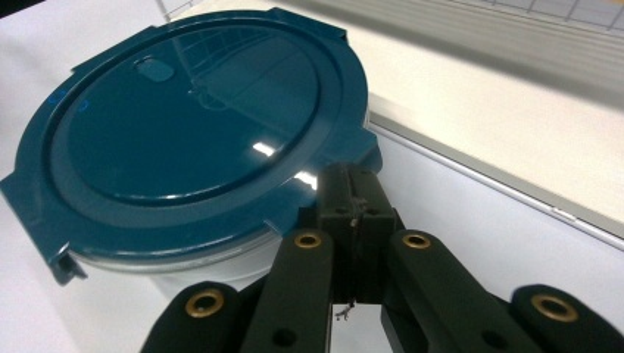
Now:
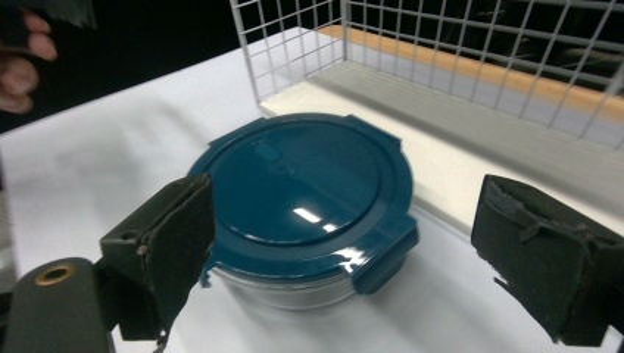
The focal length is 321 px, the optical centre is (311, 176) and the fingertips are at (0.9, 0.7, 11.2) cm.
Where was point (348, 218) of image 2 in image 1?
[279, 142]
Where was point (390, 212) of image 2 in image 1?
[338, 128]
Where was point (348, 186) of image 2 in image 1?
[275, 100]
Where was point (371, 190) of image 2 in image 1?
[308, 102]
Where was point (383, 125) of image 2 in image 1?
[325, 21]
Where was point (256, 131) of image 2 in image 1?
[142, 46]
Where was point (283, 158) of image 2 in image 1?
[180, 75]
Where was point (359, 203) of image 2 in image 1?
[293, 120]
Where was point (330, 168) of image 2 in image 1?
[249, 79]
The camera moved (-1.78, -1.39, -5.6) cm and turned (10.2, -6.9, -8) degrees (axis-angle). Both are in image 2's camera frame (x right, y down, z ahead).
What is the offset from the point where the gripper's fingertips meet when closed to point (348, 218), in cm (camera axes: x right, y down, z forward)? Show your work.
Same point in image 1: (279, 142)
Lens distortion: small
Without the rotation = (279, 142) rotated by (-10.2, 6.9, 8) degrees = (319, 198)
Disparity in x = 319 - 348 = -29 px
Pixels from centre = 319 - 311 = 8 px
Depth = (focal length · move right - pixels from centre · move ahead) / disparity = (321 · (-1.78) - 8 · (-5.6)) / (-29) = (-571.38 - (-44.8)) / (-29) = -526.58 / (-29) = 18.2 cm
Right of the camera = (x - centre x) · depth / focal length = (348 - 311) · 18.2 / 321 = 2.1 cm
Down from the camera = (y - centre y) · depth / focal length = (218 - 176) · 18.2 / 321 = 2.4 cm
From the fingertips = (right, down, depth) - fingertips = (2.1, 2.4, 18.2) - (0.9, 0.7, 11.2) = (1.2, 1.7, 7.0) cm
If I closed now, would that point be between the fingertips? no
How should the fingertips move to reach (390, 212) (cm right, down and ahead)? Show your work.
Same point in image 1: (338, 128)
Lens distortion: small
Without the rotation = (338, 128) rotated by (-10.2, 6.9, 8) degrees = (380, 192)
Disparity in y = 192 - 212 = -20 px
Pixels from centre = 192 - 176 = 16 px
Depth = (focal length · move down - pixels from centre · move ahead) / disparity = (321 · (-1.39) - 16 · (-5.6)) / (-20) = (-446.19 - (-89.6)) / (-20) = -356.59 / (-20) = 17.8 cm
Right of the camera = (x - centre x) · depth / focal length = (390 - 311) · 17.8 / 321 = 4.4 cm
Down from the camera = (y - centre y) · depth / focal length = (212 - 176) · 17.8 / 321 = 2.0 cm
From the fingertips = (right, down, depth) - fingertips = (4.4, 2.0, 17.8) - (0.9, 0.7, 11.2) = (3.5, 1.3, 6.6) cm
If I closed now, would that point be between the fingertips? no
